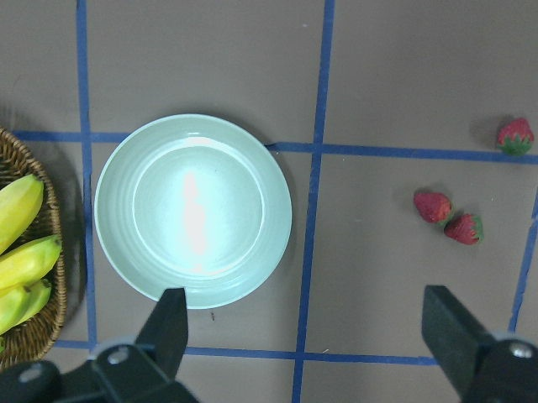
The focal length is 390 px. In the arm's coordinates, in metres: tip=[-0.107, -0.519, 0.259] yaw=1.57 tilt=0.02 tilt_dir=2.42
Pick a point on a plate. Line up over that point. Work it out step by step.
Plate: pixel (193, 211)
Where the gripper would land: (289, 193)
Gap right in the image ≈ -0.100 m
Gap up in the image ≈ -0.020 m
Image right, in the arm's axes = (cos(yaw), sin(yaw)) = (cos(1.57), sin(1.57)) = (0.001, 1.000)
Image up, in the arm's axes = (-sin(yaw), cos(yaw)) = (-1.000, 0.001)
Move = gap right × image right + gap up × image up = -0.100 × (0.001, 1.000) + (-0.020) × (-1.000, 0.001) = (0.020, -0.100) m
Target = tip + move = (-0.107, -0.519) + (0.020, -0.100) = (-0.087, -0.619) m
Length of the move = √(0.020² + (-0.100)²) = 0.102 m
Already lined up (within 0.02 m)? 0.102 ≥ 0.02, so no
